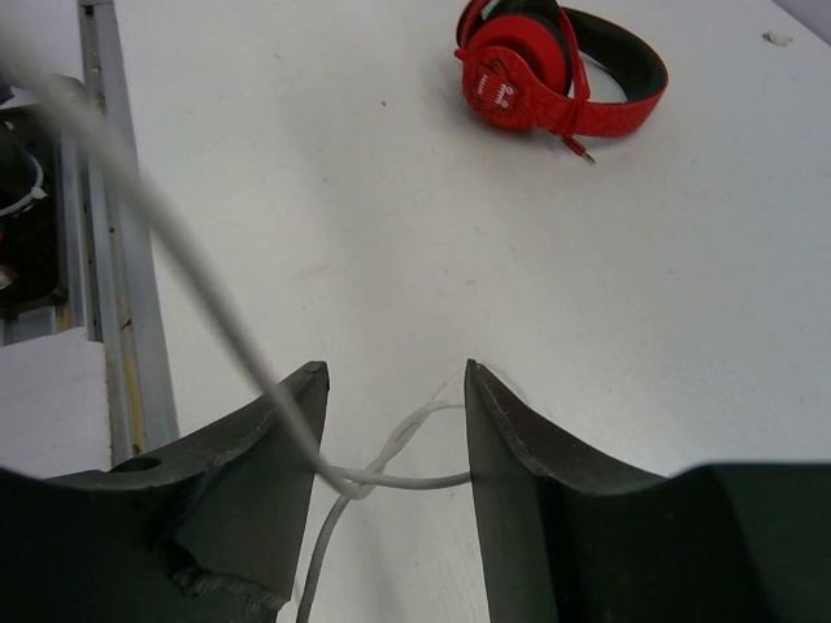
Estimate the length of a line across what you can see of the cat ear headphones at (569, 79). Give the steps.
True size ≈ 17.0 cm
Opposite edges: (457, 37), (650, 110)
Apparent size = √((650 - 457)² + (110 - 37)²) = 206 px
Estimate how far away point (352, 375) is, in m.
0.32
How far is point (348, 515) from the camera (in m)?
0.27
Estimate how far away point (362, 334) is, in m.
0.33
